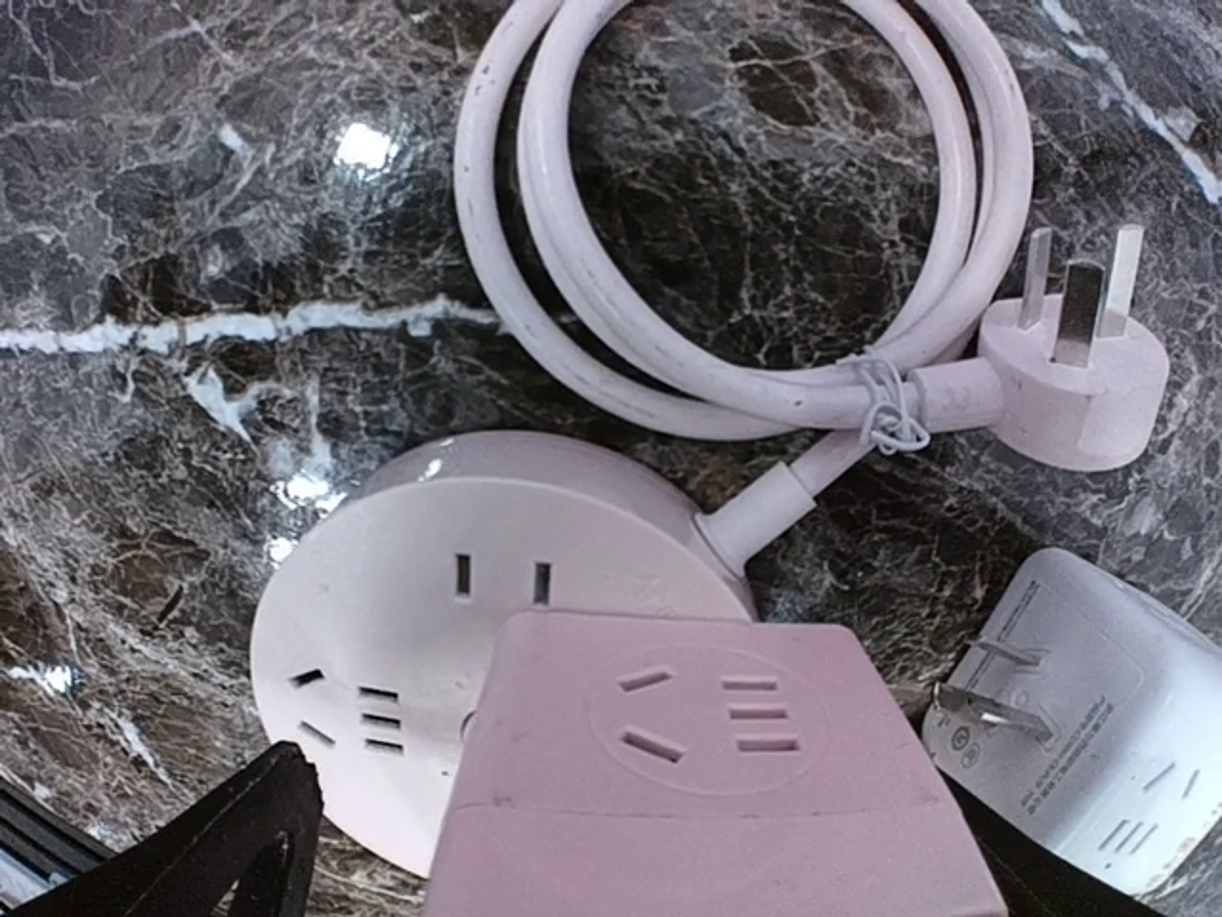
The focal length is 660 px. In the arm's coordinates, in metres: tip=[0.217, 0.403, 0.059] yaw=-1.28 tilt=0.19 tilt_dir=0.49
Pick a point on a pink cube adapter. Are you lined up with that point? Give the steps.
Pink cube adapter: at (707, 765)
Where the gripper would land: (604, 650)
Offset right in the image ~ 0.014 m
Offset up in the image ~ 0.022 m (as if seen from straight overhead; perspective puts the point's pixel below the landing spot)
Image right, in the arm's axes = (cos(yaw), sin(yaw)) = (cos(-1.28), sin(-1.28)) = (0.287, -0.958)
Image up, in the arm's axes = (-sin(yaw), cos(yaw)) = (0.958, 0.287)
Move = offset right * image right + offset up * image up = 0.014 * (0.287, -0.958) + 0.022 * (0.958, 0.287) = (0.025, -0.007) m
Target = tip + move = (0.217, 0.403) + (0.025, -0.007) = (0.242, 0.396) m
Length of the move = sqrt(0.025**2 + (-0.007)**2) = 0.026 m
Lined up (within 0.02 m)? 0.026 >= 0.02, so no
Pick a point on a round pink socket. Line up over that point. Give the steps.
Round pink socket: at (382, 612)
Where the gripper would land: (604, 650)
Offset right in the image ~ -0.036 m
Offset up in the image ~ 0.023 m
Image right, in the arm's axes = (cos(yaw), sin(yaw)) = (cos(-1.28), sin(-1.28)) = (0.287, -0.958)
Image up, in the arm's axes = (-sin(yaw), cos(yaw)) = (0.958, 0.287)
Move = offset right * image right + offset up * image up = -0.036 * (0.287, -0.958) + 0.023 * (0.958, 0.287) = (0.012, 0.041) m
Target = tip + move = (0.217, 0.403) + (0.012, 0.041) = (0.229, 0.444) m
Length of the move = sqrt(0.012**2 + 0.041**2) = 0.043 m
Already lined up (within 0.02 m)? 0.043 >= 0.02, so no
